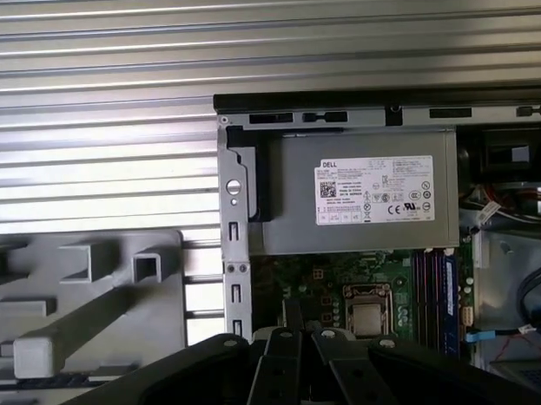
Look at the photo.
farther one between the spot at pixel (70, 125) and the spot at pixel (221, 174): the spot at pixel (70, 125)
range to the spot at pixel (229, 18): 0.372 metres
the spot at pixel (229, 18) to the spot at pixel (136, 280) straight line: 0.293 metres
direct distance the spot at pixel (314, 74)–the spot at pixel (221, 174): 0.219 metres
real distance the spot at pixel (161, 135) to the spot at pixel (308, 81): 0.172 metres
depth at the spot at pixel (161, 135): 0.377 metres
the spot at pixel (314, 74) distance from lens: 0.373 metres
